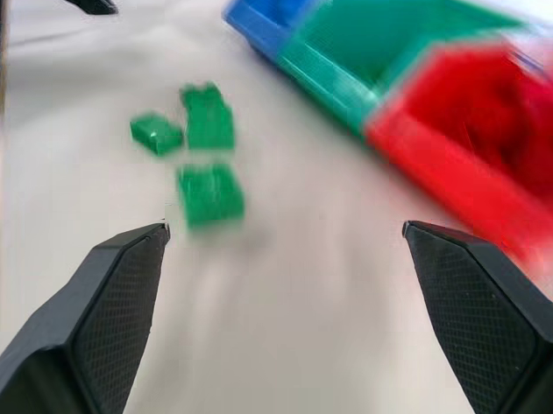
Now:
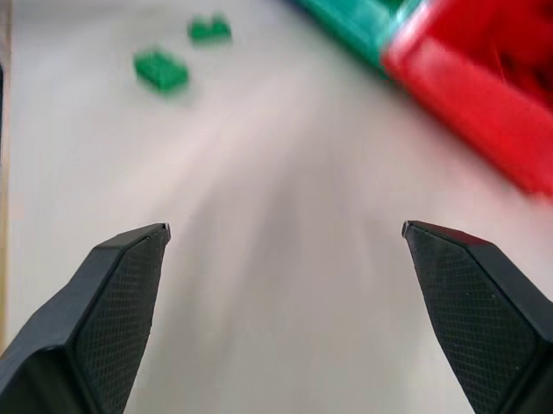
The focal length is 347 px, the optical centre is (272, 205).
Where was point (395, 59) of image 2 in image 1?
[374, 123]
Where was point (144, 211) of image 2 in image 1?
hidden
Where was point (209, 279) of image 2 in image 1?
[208, 330]
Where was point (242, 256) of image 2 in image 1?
[239, 306]
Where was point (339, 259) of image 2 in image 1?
[331, 308]
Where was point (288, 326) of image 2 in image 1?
[287, 374]
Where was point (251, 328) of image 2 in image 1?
[252, 378]
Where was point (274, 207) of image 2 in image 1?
[268, 258]
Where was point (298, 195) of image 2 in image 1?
[290, 246]
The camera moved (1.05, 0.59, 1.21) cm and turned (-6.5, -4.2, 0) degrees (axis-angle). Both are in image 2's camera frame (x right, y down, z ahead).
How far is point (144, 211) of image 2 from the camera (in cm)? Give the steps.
In image 1: hidden, so can't triangulate
Depth: about 16.8 cm
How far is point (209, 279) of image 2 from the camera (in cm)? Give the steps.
In image 1: (208, 330)
Lens distortion: small
Without the rotation = (208, 330) rotated by (6.5, 4.2, 0) degrees = (236, 286)
Shift in x = 236 - 209 = 27 px
Pixels from centre = 236 - 272 = -36 px
Depth = (focal length * move right - pixels from centre * move ahead) / shift = (347 * 1.05 - (-36) * 1.21) / 27 = (364.35 - (-43.56)) / 27 = 407.91 / 27 = 15.1 cm
